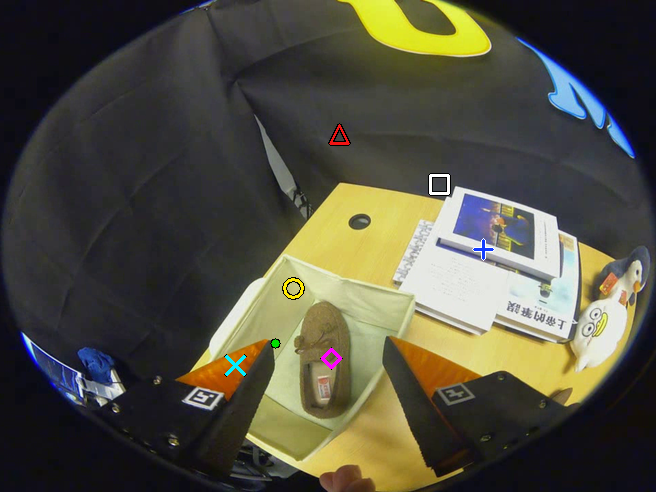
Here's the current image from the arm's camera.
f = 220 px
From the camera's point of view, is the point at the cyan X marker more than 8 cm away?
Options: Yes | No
Yes
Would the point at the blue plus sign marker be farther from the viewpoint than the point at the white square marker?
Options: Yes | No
No
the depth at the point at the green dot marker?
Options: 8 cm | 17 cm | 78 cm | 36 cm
36 cm
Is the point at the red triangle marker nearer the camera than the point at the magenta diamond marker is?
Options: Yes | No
No
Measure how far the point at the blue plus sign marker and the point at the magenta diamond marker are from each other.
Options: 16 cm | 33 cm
33 cm
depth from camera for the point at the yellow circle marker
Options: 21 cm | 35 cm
35 cm
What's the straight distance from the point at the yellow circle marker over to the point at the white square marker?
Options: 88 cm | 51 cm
51 cm
